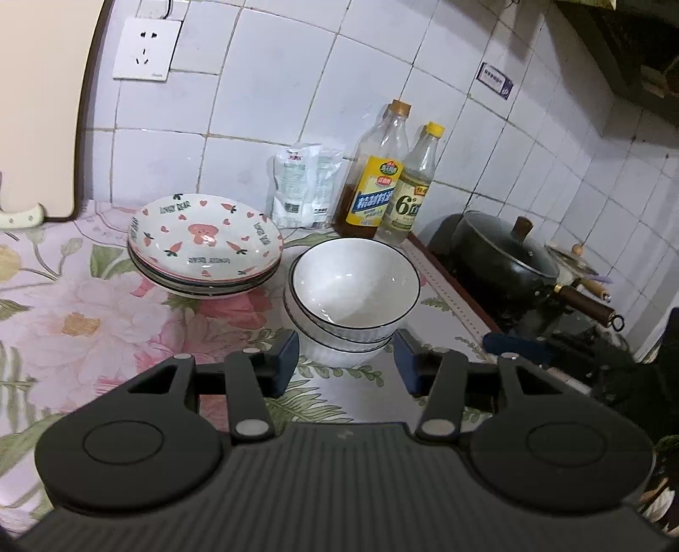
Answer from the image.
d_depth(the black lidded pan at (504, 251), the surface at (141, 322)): 249 millimeters
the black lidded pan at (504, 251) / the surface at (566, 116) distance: 579 millimeters
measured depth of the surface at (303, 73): 424 millimeters
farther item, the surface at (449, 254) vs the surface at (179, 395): the surface at (449, 254)
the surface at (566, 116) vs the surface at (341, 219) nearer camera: the surface at (341, 219)
